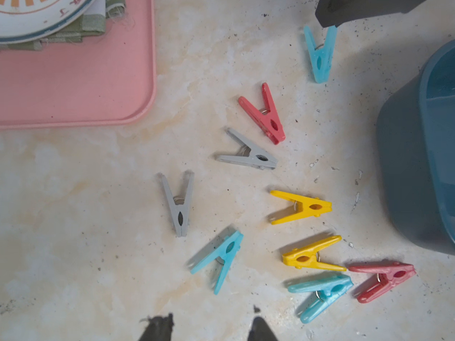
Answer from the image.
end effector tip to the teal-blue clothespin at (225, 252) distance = 12.0 cm.
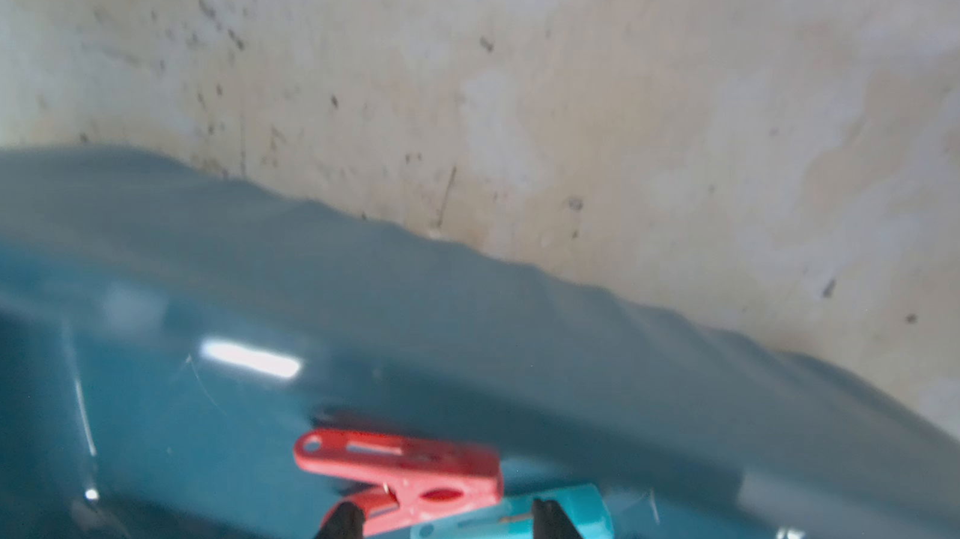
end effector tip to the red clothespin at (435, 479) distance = 1.0 cm.
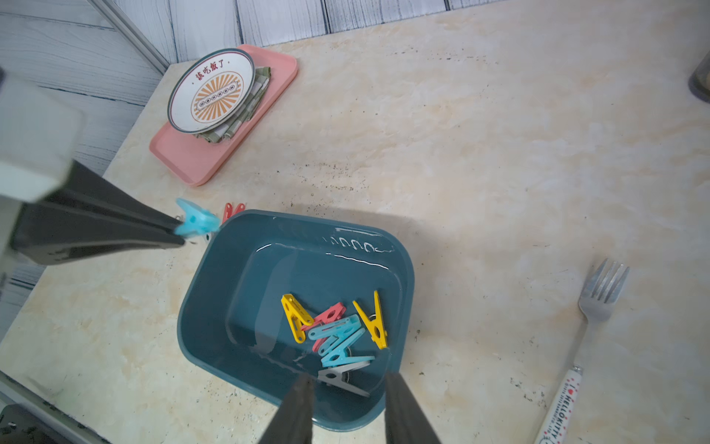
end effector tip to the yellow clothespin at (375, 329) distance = 17.1 cm.
